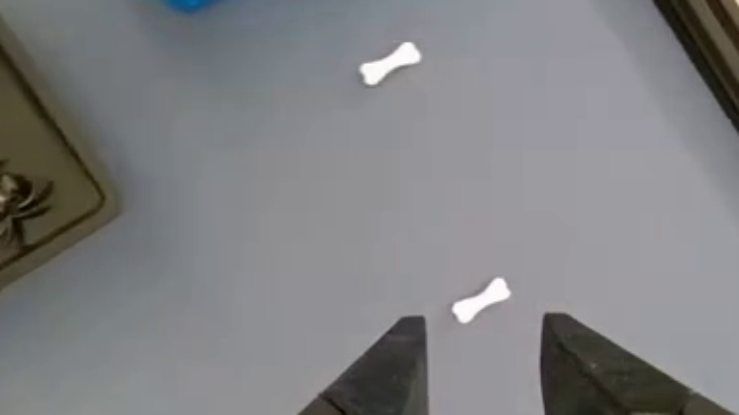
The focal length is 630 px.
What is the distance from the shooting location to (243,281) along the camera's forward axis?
0.252 m

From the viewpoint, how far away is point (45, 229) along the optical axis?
0.243 m

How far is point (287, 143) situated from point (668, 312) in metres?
0.181

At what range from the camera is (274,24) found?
0.853ft

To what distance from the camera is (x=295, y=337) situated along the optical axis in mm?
252

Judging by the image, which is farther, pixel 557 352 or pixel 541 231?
pixel 541 231

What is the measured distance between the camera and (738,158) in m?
0.275

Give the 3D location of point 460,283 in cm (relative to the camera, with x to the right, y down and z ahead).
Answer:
(3.9, 3.2, 25.9)

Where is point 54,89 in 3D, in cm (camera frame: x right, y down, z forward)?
(-11.9, -4.5, 25.2)

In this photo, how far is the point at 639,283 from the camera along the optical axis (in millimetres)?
266

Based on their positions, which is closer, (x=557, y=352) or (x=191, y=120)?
(x=557, y=352)

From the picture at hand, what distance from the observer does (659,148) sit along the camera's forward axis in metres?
0.271

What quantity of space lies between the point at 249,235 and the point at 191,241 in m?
0.022

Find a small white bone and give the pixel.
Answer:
[480, 304]

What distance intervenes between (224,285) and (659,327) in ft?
0.616

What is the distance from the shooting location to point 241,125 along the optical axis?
0.840 feet

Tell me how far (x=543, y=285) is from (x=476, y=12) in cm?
12.0
